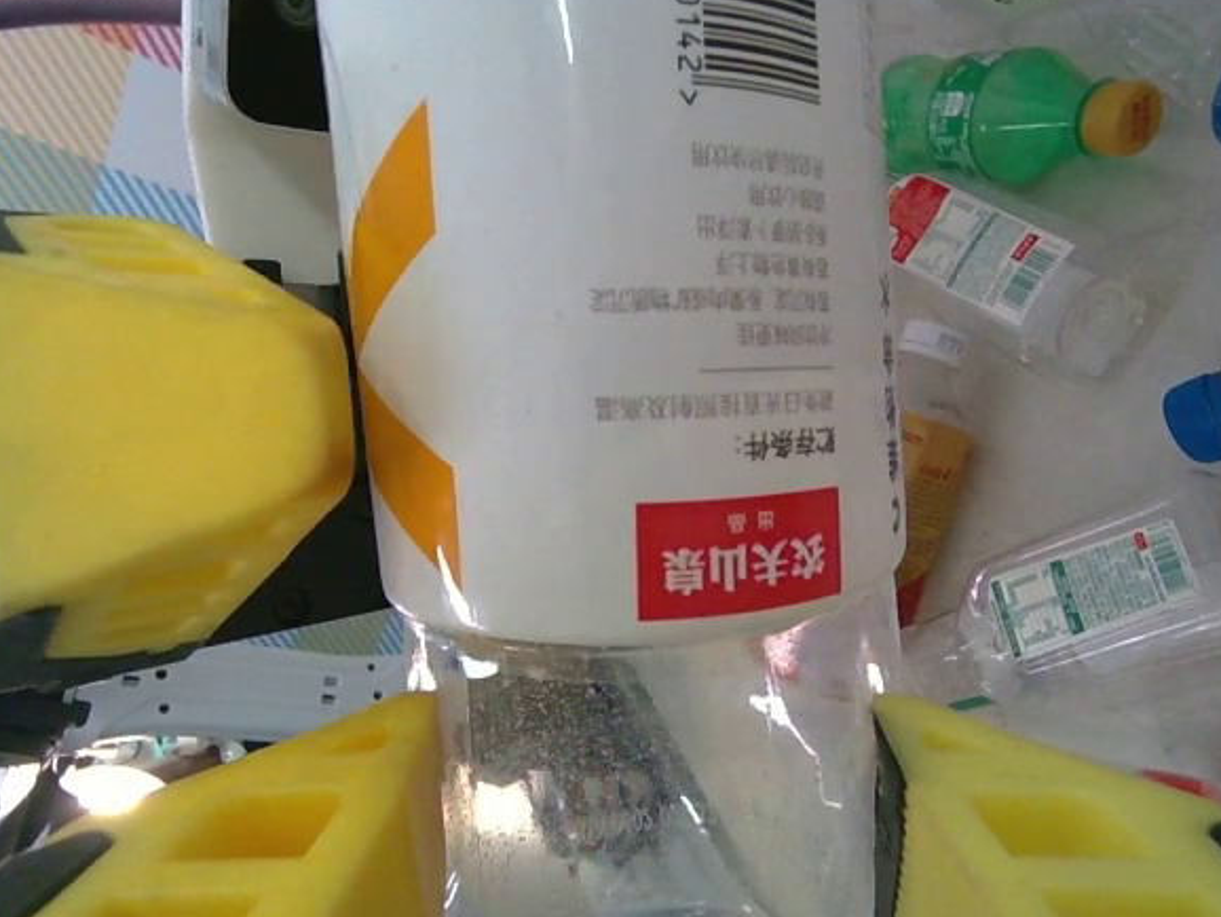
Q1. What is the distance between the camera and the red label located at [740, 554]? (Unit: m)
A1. Looks like 0.073m.

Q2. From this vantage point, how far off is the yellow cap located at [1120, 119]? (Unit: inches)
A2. It's roughly 13.4in from the lens.

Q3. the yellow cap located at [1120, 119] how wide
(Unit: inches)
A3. My estimate is 1.3in.

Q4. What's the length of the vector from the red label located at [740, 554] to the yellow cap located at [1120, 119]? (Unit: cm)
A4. It's about 35.5cm.

